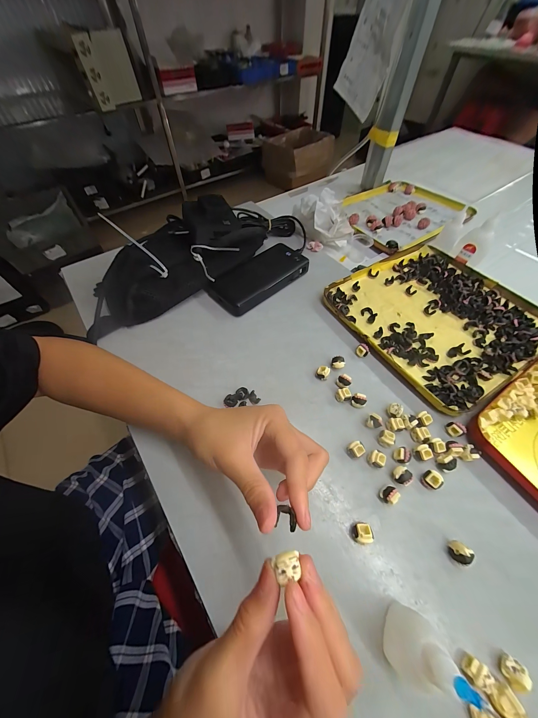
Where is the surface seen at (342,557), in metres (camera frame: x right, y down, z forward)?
(0.065, 0.174, 0.219)

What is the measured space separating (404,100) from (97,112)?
214.9 cm

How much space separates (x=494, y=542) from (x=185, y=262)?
18.90 inches

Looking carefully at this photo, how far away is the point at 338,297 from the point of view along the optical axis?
380 mm

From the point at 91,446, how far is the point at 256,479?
1.734ft

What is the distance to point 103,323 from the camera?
13.98 inches

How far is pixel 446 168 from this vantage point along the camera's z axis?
2.154 feet

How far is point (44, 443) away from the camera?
1.620ft

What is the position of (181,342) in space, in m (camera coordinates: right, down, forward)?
(-0.121, -0.022, 0.347)

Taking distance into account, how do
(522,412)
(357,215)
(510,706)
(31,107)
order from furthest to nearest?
(31,107) > (357,215) > (522,412) > (510,706)

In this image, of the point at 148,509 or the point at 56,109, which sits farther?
the point at 56,109

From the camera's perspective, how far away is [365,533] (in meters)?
0.217

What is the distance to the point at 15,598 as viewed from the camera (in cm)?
20.4

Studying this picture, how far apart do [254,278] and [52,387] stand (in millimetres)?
283

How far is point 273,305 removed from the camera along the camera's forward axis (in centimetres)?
39.0

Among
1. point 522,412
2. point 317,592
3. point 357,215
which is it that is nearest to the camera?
point 317,592

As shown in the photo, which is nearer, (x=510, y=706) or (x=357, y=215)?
(x=510, y=706)

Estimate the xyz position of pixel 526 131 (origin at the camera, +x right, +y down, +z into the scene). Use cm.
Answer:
(175.3, -154.8, 170.3)

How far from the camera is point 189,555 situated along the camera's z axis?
0.730 feet

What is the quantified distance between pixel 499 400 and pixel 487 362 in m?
0.058

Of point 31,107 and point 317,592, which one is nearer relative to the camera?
point 317,592

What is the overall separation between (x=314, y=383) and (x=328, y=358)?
4.0 cm

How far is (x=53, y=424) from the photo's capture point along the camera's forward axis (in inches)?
19.82
